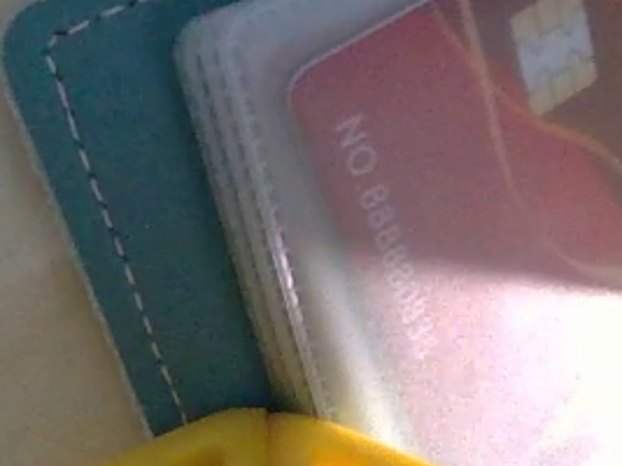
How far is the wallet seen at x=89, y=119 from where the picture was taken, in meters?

0.077 meters

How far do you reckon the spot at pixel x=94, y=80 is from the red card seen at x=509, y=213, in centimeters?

4.2 centimeters

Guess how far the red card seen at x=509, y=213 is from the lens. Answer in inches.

3.6 inches

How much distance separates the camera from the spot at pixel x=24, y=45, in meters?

0.074 meters

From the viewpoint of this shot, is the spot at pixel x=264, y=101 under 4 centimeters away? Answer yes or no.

no

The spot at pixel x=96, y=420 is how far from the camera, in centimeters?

9.1 centimeters

